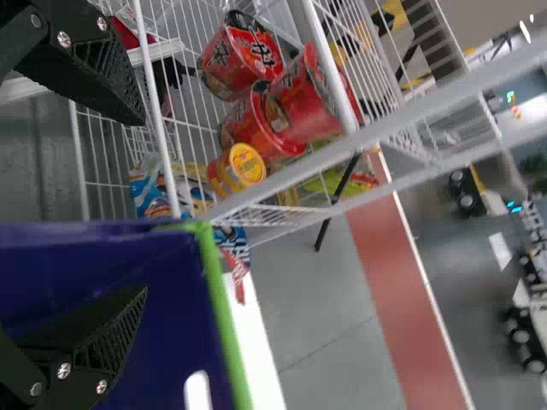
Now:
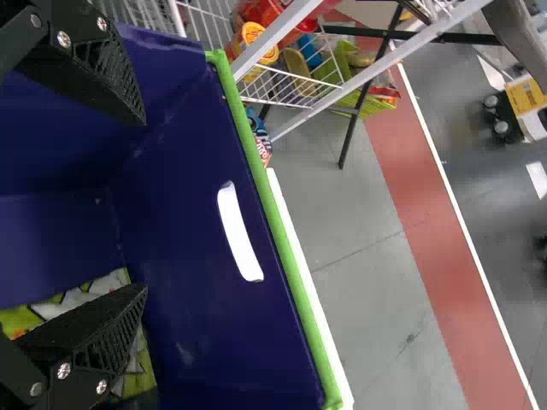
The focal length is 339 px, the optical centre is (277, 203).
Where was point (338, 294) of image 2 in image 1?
[308, 394]
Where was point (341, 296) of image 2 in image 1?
[311, 396]
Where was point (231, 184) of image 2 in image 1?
[202, 374]
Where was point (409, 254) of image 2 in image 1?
[382, 339]
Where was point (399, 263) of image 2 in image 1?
[372, 351]
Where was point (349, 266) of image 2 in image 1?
[322, 359]
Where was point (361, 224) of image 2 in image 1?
[334, 310]
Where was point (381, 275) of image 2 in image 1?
[354, 366]
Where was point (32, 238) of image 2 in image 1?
out of view
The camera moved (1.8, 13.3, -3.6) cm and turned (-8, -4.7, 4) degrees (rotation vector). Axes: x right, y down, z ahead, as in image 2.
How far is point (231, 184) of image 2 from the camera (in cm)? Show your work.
Same point in image 1: (202, 374)
Lens distortion: small
With the camera's turn undone = (202, 374) rotated by (8, 4.7, -4) degrees = (244, 320)
Parallax in y = 320 − 184 = 136 px
Pixels from centre = 320 − 203 = 117 px
Depth = (focal length × move down − pixels from centre × move ahead) / parallax = (339 × 13.3 − 117 × (-3.6)) / 136 = (4508.7 − (-421.2)) / 136 = 4929.9 / 136 = 36.2 cm
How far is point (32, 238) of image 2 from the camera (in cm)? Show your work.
Same point in image 1: out of view, so can't triangulate
Depth ≈ 45.2 cm
